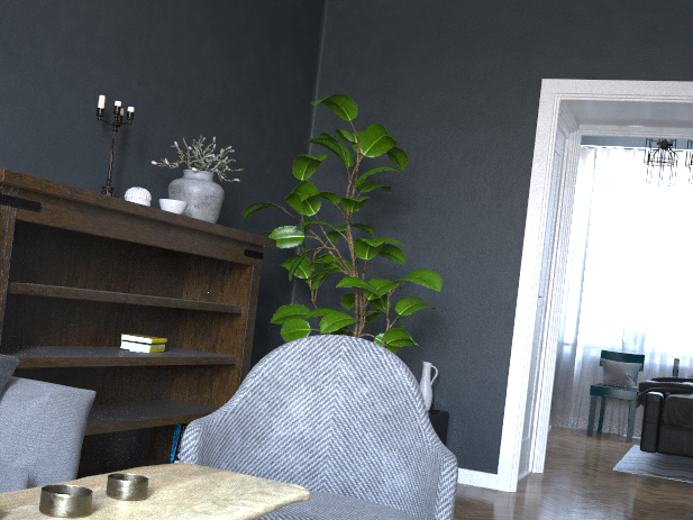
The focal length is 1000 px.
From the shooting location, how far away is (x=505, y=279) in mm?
5581

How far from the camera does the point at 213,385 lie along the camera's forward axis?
4.59m

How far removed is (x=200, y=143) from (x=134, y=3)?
2.11ft

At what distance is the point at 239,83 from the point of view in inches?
203

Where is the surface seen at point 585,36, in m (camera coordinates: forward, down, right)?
(5.56, -1.22, 1.31)

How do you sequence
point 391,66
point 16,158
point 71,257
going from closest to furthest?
point 16,158
point 71,257
point 391,66

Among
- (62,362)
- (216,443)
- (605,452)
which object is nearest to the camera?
(216,443)

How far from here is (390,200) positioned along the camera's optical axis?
5.86 metres

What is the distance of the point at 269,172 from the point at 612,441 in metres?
4.83

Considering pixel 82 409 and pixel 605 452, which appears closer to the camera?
pixel 82 409

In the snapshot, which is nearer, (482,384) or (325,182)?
(482,384)

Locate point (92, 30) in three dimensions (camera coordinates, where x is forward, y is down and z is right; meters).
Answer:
(3.94, -0.91, -1.00)

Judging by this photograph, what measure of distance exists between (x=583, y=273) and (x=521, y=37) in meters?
4.64

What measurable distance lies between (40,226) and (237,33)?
6.05 ft

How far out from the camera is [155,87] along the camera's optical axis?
14.5 feet

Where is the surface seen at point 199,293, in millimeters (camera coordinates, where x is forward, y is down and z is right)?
(4661, 159, -693)

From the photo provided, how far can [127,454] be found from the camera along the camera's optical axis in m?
4.35

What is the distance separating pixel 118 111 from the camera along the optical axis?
3.91 m

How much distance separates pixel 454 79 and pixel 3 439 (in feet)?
13.0

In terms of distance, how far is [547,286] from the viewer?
20.6 feet

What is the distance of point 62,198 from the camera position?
316 cm

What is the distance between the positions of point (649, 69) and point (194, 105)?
8.04ft
